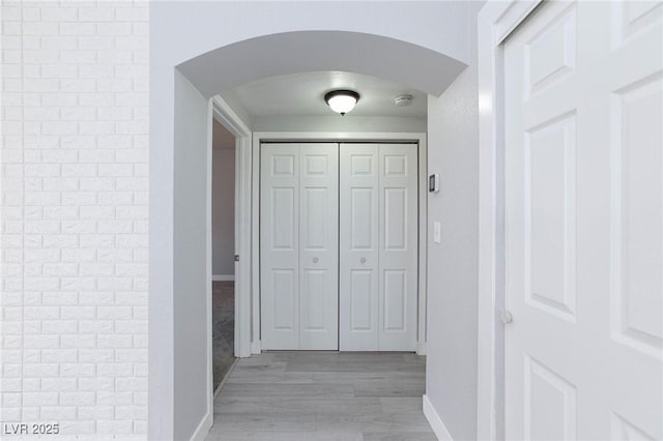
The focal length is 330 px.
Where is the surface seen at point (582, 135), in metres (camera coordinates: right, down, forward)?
(0.71, -0.24, 0.93)

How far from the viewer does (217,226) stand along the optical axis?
6926 millimetres

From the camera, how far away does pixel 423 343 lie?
3.17 m

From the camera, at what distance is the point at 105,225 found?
159cm

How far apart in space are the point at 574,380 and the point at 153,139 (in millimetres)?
1867

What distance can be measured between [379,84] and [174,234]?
1772mm

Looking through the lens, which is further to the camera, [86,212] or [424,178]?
[424,178]

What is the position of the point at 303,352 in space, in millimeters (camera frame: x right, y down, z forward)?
(-278, 1288, 3215)

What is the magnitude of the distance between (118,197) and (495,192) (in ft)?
5.59

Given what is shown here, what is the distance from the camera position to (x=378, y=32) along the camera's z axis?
59.6 inches

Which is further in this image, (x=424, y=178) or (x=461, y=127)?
(x=424, y=178)

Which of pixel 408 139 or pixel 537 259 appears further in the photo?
pixel 408 139

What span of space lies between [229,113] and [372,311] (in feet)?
7.23

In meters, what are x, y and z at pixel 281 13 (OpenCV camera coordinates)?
(-0.23, -0.96, 1.53)

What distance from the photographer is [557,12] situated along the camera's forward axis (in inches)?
40.1

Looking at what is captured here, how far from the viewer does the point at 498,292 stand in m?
1.32

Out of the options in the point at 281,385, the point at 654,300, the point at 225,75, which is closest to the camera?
the point at 654,300

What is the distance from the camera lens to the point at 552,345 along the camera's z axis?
3.44 ft

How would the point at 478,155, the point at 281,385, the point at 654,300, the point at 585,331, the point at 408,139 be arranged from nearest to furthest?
1. the point at 654,300
2. the point at 585,331
3. the point at 478,155
4. the point at 281,385
5. the point at 408,139

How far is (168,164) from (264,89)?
4.11 ft

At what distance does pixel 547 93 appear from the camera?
107cm

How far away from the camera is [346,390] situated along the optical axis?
245cm

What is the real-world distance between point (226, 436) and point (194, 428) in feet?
0.77
